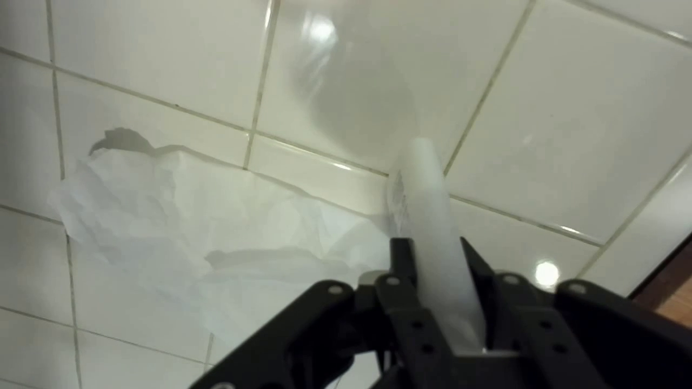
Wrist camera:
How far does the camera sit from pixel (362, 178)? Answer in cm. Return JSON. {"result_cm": 23.0}
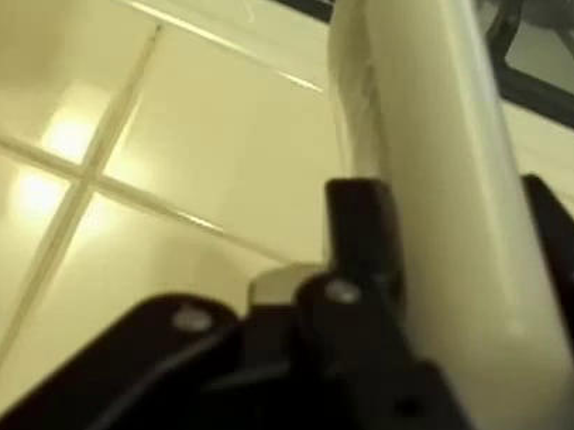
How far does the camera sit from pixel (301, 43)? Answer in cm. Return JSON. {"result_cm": 42.6}
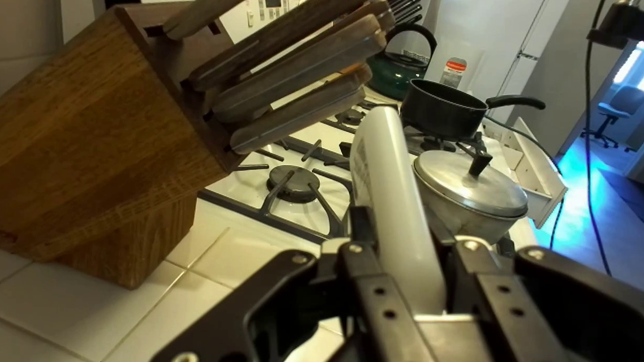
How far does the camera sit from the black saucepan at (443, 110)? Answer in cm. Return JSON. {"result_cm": 82.6}
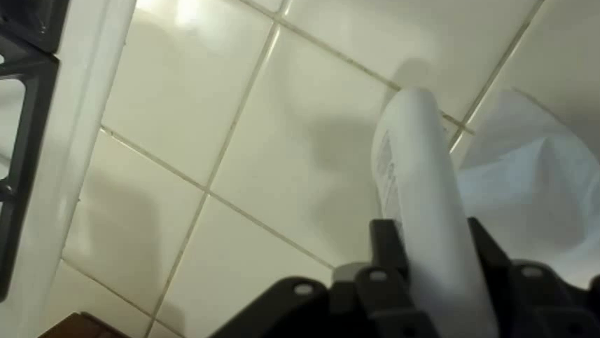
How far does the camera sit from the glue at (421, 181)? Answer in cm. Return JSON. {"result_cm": 15.7}
